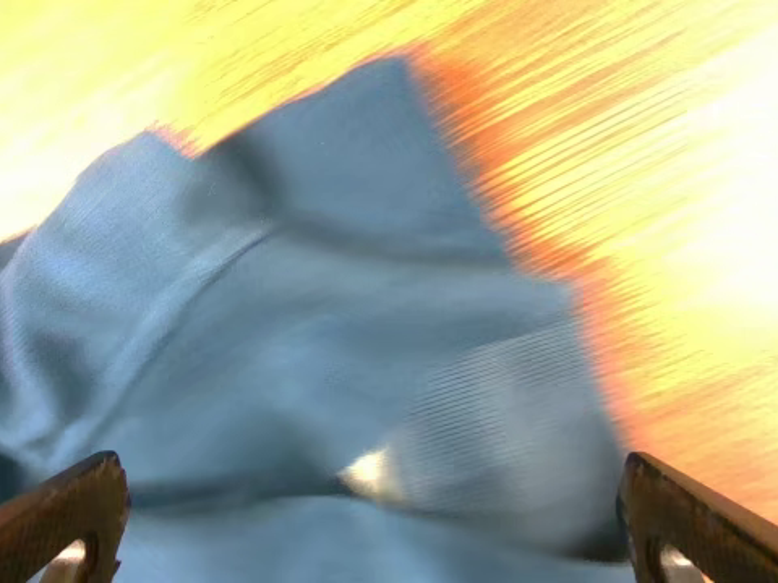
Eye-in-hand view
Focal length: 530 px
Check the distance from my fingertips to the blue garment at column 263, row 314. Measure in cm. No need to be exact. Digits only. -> 10
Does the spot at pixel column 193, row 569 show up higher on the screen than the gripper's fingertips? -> no
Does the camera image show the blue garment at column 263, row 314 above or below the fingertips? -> above
